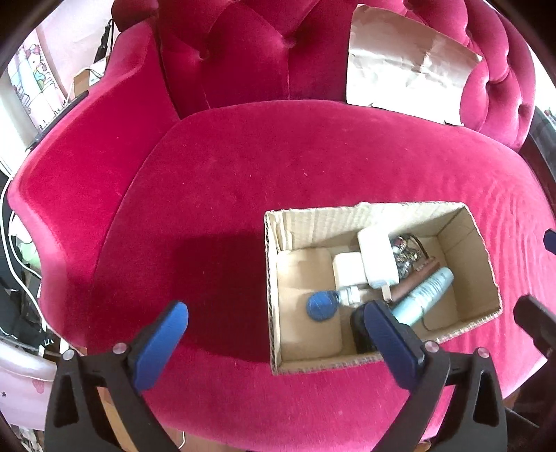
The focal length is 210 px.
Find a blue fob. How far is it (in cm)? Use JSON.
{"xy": [321, 306], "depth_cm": 18.7}
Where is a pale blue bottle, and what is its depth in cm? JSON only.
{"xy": [427, 292], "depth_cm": 16.1}
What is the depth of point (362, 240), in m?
0.18
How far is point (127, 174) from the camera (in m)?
0.31
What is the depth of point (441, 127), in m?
0.30
